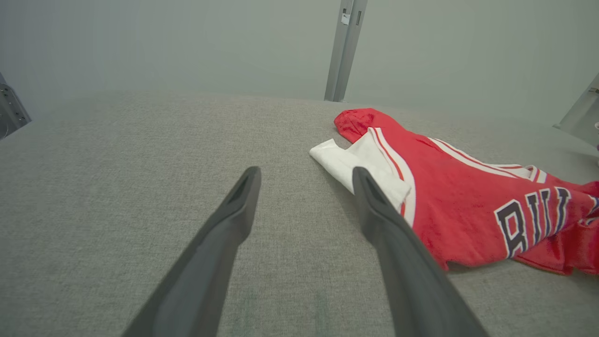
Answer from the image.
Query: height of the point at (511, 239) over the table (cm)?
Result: 2.7
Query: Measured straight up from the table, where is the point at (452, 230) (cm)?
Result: 2.7
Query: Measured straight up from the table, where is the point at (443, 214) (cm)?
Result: 3.0
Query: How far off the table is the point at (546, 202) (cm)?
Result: 4.5
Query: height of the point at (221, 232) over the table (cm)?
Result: 10.6
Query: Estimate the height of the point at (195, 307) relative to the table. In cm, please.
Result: 10.6
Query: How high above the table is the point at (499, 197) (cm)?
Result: 4.4
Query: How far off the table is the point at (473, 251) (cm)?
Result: 2.2
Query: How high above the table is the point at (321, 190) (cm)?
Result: 0.0
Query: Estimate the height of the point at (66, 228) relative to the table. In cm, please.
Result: 0.0
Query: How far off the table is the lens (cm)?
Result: 17.2
